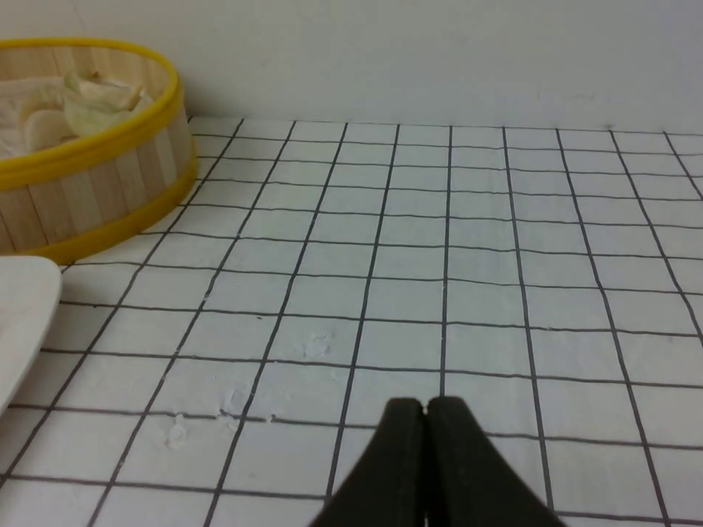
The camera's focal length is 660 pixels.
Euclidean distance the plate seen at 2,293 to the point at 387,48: 14.0 inches
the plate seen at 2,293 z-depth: 15.5 inches
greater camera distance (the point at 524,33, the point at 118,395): the point at 524,33
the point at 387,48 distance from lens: 22.7 inches
